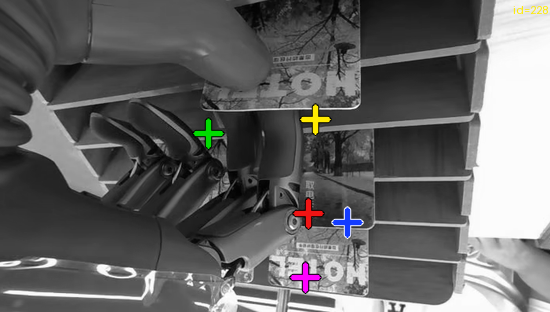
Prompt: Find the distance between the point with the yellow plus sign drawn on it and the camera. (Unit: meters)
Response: 0.147 metres.

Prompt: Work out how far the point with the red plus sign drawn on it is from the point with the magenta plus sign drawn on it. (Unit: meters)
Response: 0.054 metres.

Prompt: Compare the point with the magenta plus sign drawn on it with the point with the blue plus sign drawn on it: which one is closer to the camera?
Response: The point with the blue plus sign drawn on it.

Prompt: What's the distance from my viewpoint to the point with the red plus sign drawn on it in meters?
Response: 0.160 metres.

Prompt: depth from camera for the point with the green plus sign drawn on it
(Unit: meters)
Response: 0.166 metres.

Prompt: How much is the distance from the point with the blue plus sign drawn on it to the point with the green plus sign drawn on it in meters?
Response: 0.075 metres.

